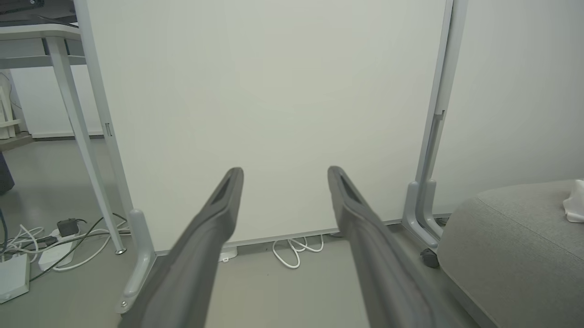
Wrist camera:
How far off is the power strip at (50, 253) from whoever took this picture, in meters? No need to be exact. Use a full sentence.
From the lens, the power strip at (50, 253) is about 0.79 meters away.
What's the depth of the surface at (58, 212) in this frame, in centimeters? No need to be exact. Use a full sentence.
In this image, the depth of the surface at (58, 212) is roughly 111 centimeters.
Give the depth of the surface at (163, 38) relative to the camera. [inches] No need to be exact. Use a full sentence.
From the viewpoint of this photo, the surface at (163, 38) is 21 inches away.
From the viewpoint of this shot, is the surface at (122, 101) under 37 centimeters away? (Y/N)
N
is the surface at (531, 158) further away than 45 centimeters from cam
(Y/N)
Y
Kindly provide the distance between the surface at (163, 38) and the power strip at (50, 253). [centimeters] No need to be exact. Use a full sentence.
The real-world distance between the surface at (163, 38) and the power strip at (50, 253) is approximately 93 centimeters.
